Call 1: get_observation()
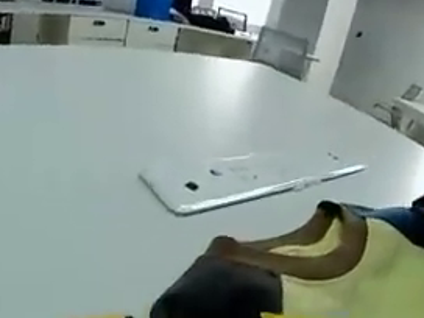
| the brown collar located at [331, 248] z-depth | 0.21m. |
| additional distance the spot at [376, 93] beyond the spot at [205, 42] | 1.79m. |
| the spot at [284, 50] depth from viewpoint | 2.69m. |
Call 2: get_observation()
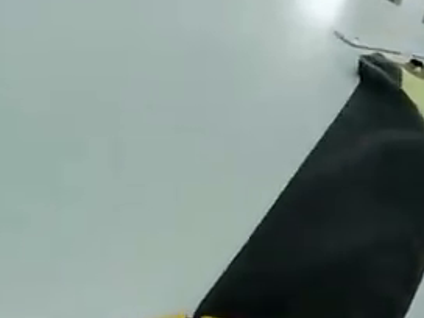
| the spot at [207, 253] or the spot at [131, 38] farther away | The spot at [131, 38]. |
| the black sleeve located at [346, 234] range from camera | 0.17m. |
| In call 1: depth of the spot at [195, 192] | 0.25m. |
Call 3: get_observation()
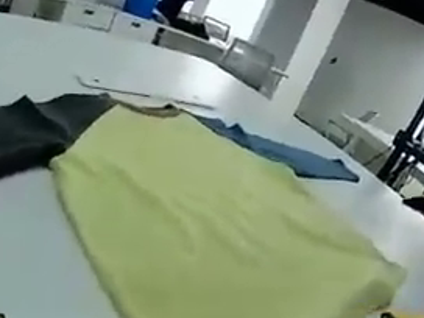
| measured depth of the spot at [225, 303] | 0.21m. |
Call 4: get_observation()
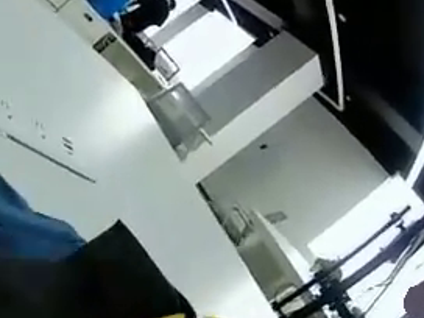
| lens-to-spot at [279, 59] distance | 4.22m. |
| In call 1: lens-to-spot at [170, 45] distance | 2.26m. |
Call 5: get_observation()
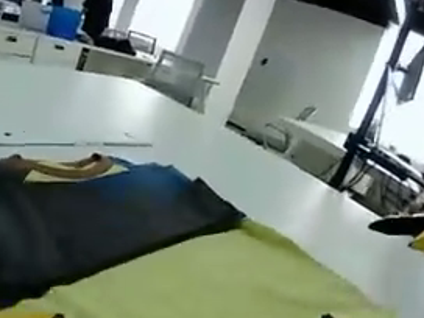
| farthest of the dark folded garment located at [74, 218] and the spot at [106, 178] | The spot at [106, 178]. |
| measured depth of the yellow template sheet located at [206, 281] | 0.28m. |
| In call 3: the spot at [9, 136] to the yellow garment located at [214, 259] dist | 0.22m. |
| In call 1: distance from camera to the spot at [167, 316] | 0.12m. |
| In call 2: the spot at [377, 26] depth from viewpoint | 0.59m. |
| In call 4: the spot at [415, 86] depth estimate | 2.99m. |
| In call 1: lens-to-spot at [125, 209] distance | 0.21m. |
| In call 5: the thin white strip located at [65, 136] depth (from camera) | 0.47m. |
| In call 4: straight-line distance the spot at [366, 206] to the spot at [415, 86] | 2.03m. |
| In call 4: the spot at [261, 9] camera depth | 4.67m. |
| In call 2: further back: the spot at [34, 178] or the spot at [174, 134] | The spot at [174, 134]. |
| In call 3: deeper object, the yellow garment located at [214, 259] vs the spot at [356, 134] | The spot at [356, 134]. |
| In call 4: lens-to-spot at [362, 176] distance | 4.56m. |
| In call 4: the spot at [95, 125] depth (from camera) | 0.43m. |
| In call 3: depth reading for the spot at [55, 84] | 0.44m. |
